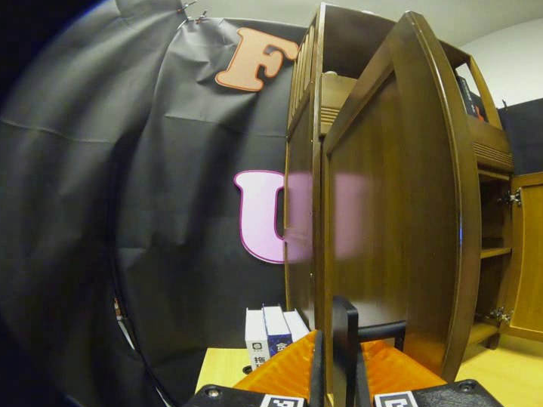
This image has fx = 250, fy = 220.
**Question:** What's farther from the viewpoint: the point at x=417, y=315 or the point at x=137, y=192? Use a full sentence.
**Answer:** From the camera's viewpoint, the farther of the point at x=417, y=315 and the point at x=137, y=192 is the point at x=137, y=192.

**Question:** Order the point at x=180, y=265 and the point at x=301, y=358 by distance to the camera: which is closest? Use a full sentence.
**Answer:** Between the point at x=301, y=358 and the point at x=180, y=265, the nearer to the camera turns out to be the point at x=301, y=358.

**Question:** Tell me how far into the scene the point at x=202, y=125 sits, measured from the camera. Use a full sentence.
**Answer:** In this image, the depth of the point at x=202, y=125 is roughly 58.3 centimeters.

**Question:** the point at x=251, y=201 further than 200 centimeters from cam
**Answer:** No

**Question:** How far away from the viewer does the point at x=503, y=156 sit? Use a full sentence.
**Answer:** Seen from the camera, the point at x=503, y=156 lies at a depth of 36.7 centimeters.

